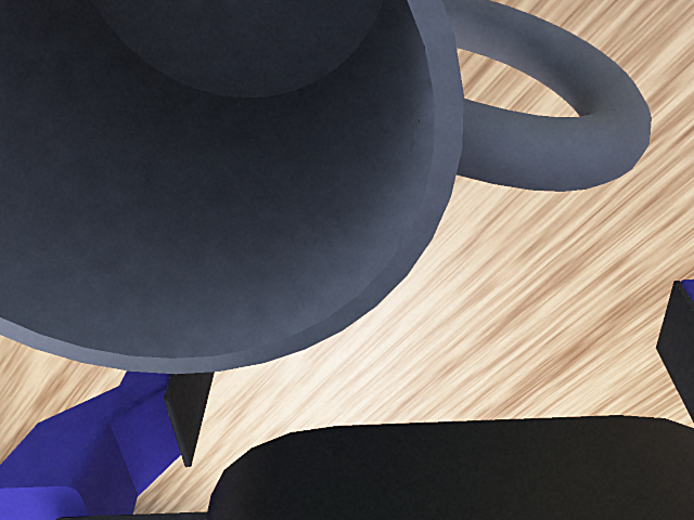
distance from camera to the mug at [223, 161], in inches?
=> 5.3 in
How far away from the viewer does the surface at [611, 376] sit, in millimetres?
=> 220 mm
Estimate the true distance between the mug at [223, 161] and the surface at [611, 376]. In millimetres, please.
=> 152 mm
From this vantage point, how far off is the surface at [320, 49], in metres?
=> 0.150 m
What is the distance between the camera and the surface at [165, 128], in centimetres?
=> 13.8 cm
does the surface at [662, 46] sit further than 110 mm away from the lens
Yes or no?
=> yes
